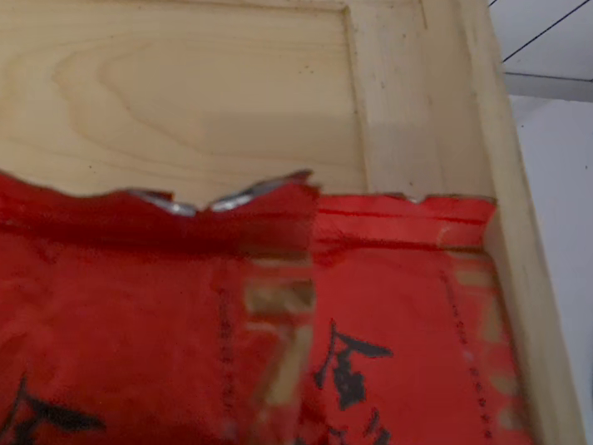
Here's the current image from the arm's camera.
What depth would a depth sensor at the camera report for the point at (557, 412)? 14.0 centimetres
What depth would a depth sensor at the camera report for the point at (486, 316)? 13.9 centimetres
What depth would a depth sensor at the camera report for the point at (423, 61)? 16.9 centimetres
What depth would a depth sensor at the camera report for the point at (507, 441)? 13.1 centimetres
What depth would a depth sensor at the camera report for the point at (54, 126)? 13.3 centimetres
